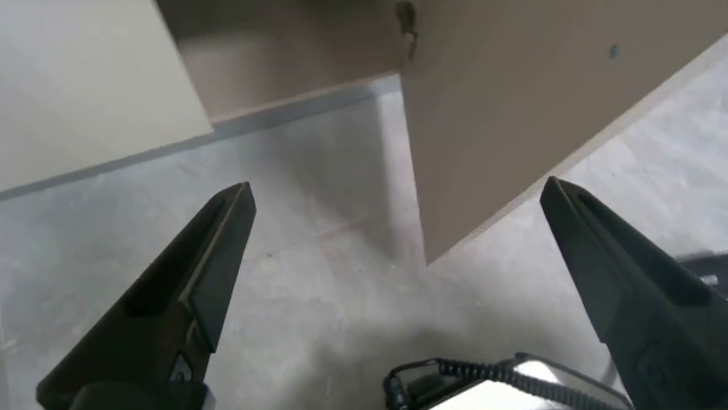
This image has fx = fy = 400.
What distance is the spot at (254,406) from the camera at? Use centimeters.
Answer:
63.2 centimeters
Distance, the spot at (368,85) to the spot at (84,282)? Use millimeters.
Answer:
620 millimeters
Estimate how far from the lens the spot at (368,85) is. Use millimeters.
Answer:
789 millimeters
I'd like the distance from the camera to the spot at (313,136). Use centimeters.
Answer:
79.2 centimeters
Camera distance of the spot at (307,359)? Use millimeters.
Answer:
663 millimeters
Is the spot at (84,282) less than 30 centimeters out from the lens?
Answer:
no
